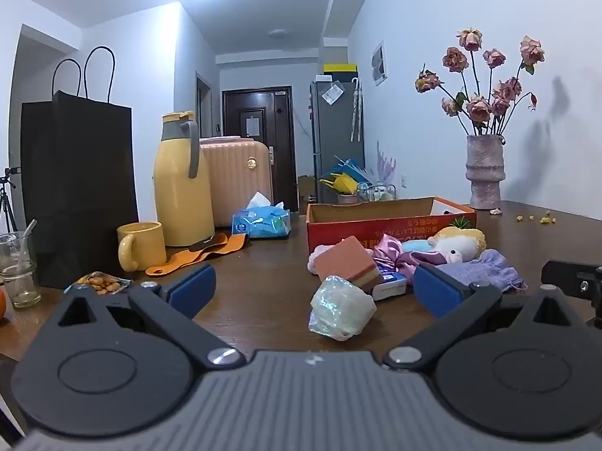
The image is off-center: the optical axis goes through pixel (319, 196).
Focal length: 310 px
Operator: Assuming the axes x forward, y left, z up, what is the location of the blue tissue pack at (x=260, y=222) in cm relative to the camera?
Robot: (71.2, 12.9, -7.6)
